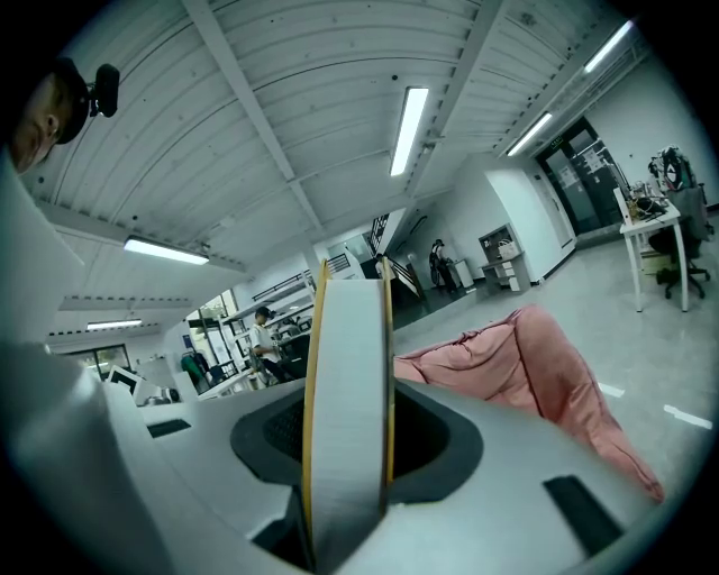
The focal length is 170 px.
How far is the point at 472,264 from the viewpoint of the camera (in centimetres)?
372.6

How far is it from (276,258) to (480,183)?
4388 mm

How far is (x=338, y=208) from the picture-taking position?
9.742 feet

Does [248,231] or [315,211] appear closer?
[248,231]

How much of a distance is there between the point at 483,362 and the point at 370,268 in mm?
5266

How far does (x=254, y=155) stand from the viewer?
126.5cm

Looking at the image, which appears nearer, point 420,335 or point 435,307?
point 420,335

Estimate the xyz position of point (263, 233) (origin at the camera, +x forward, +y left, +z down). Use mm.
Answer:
(2592, 1644, -1046)

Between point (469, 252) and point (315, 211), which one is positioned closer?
point (315, 211)

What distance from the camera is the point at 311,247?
10.632ft

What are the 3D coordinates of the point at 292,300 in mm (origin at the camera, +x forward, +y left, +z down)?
(3126, 1278, 128)

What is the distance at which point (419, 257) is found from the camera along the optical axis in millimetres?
5084

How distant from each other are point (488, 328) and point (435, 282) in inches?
175.17

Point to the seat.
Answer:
(528, 370)

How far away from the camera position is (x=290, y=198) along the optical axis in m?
2.137

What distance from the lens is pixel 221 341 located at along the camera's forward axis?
4.752 meters

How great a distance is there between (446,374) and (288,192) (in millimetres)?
2576

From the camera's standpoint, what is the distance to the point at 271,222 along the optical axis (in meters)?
2.453
